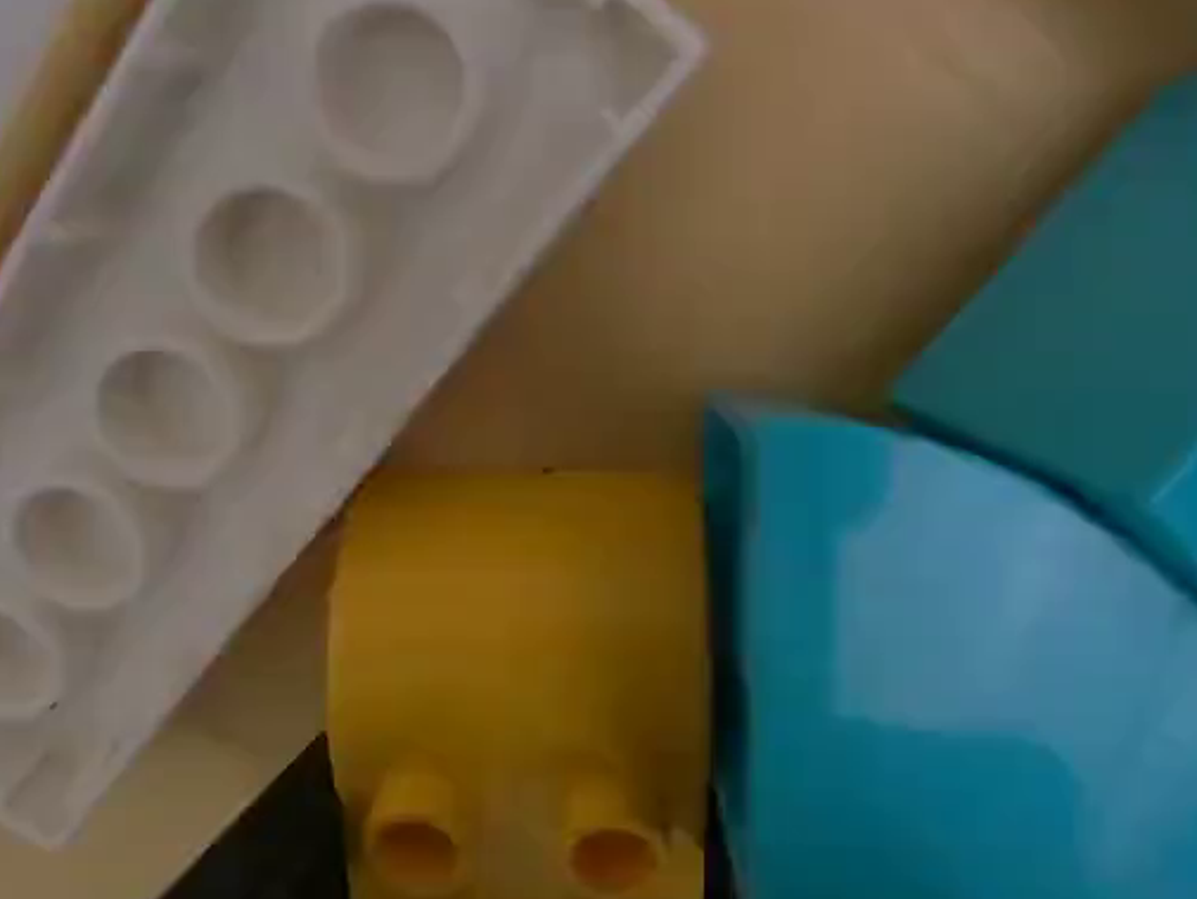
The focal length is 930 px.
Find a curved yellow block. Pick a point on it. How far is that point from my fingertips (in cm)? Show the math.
Where the fingertips would meet: pixel (529, 772), depth ≈ 9.5 cm
Curved yellow block: pixel (520, 617), depth ≈ 7.1 cm
Forward = object depth − fingertip depth = 7.1 − 9.5 = -2.4 cm
Right of the fingertips ≈ -0.1 cm
Down from the fingertips ≈ -2.0 cm
Straight-line distance = √(forward² + right² + down²) = √((-2.4)² + (-0.1)² + (-2.0)²) = 3.1 cm
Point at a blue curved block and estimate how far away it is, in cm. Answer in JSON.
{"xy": [956, 734], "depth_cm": 5.6}
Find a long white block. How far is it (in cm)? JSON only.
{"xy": [235, 164], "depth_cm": 6.6}
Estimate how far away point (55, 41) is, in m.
0.07
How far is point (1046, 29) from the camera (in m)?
0.07
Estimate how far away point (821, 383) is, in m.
0.08
